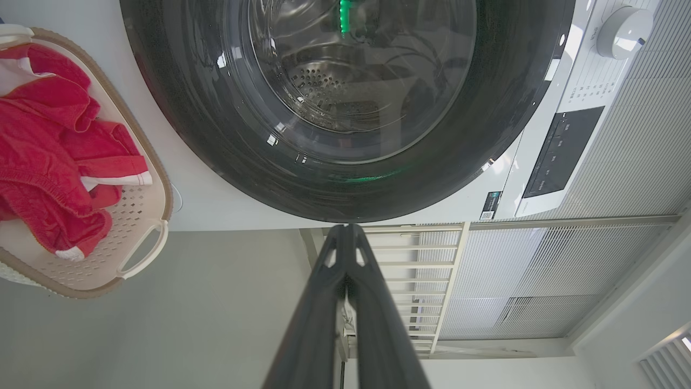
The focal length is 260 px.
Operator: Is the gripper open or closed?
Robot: The gripper looks closed, with its tips together.
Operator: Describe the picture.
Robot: A gripper is in front of a white front-loading washing machine with a dark round door, beside a basket of red cloth, with a cream railing and pale walls around it.
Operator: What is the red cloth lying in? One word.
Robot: Basket
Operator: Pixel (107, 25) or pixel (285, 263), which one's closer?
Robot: That's pixel (107, 25).
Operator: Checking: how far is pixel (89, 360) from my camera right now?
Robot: About 16.8 inches.
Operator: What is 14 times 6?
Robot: It's 84.
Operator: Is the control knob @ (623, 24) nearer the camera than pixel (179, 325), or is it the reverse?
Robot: That's the control knob @ (623, 24).
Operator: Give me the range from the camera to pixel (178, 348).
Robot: It's about 25.4 inches away.
